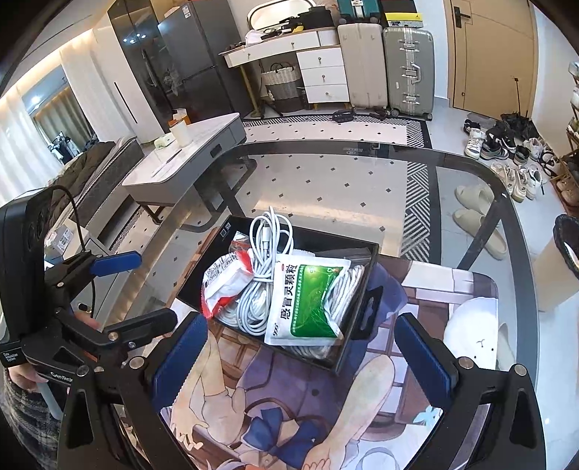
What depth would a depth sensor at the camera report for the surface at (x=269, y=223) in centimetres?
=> Roughly 22.3 centimeters
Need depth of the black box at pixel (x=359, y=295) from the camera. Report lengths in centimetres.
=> Roughly 16.9 centimeters
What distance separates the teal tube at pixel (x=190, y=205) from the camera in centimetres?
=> Can't see any teal tube
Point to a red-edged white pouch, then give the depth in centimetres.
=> (x=221, y=282), 19.2 centimeters
